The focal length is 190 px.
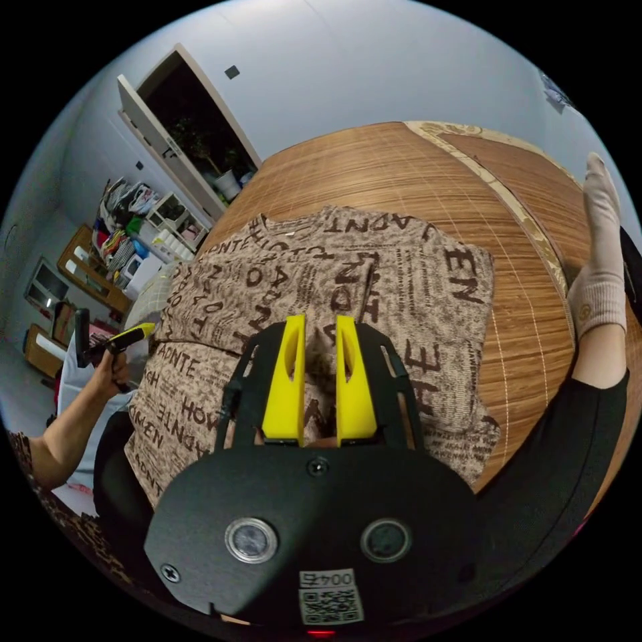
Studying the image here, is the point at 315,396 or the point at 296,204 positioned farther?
the point at 296,204

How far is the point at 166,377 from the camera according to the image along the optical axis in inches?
11.28

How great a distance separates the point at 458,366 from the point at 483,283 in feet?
0.336

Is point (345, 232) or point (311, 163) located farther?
point (311, 163)

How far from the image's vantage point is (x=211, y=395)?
23.9cm

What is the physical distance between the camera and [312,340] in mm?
215

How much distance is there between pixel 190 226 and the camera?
174.6 cm

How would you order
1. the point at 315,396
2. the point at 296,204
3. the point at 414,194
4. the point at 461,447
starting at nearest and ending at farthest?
the point at 461,447, the point at 315,396, the point at 414,194, the point at 296,204

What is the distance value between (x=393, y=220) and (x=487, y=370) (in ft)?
0.779

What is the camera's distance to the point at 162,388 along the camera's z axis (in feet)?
0.917

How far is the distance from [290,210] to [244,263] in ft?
0.595

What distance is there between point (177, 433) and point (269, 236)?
16.09 inches

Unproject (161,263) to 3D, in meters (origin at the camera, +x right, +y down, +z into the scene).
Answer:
(-1.921, -0.742, 1.653)

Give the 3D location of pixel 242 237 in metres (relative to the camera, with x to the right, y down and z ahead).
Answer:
(-0.187, -0.205, 0.382)

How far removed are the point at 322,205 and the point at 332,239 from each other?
0.136m

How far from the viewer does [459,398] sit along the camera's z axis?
0.420 feet

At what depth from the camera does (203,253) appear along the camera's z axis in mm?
416

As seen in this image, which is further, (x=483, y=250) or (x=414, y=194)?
(x=414, y=194)

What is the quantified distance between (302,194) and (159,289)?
0.726 m

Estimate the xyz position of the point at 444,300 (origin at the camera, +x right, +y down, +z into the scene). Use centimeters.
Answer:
(12.8, -2.7, 17.2)

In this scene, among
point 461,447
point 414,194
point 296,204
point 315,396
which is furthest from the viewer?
point 296,204

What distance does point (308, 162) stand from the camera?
0.548 meters

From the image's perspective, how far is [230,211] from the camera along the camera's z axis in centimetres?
54.4
